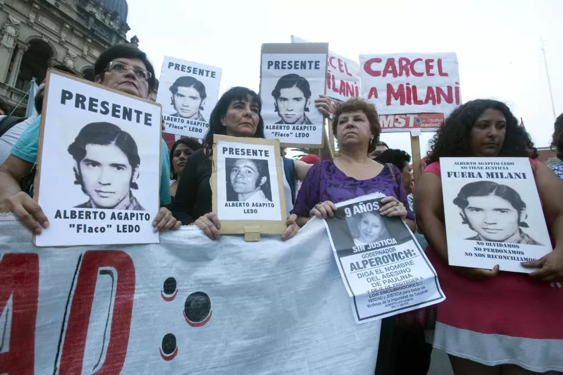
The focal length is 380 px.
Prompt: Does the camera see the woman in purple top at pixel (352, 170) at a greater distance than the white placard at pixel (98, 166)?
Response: Yes

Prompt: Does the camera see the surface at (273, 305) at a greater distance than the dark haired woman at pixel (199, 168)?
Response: No

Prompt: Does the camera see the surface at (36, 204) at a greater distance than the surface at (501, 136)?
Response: No

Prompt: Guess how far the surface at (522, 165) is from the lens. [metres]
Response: 1.21 m

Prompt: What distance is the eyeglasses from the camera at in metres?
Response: 1.28 m

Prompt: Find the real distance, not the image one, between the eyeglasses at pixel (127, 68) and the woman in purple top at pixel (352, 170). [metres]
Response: 0.86 m

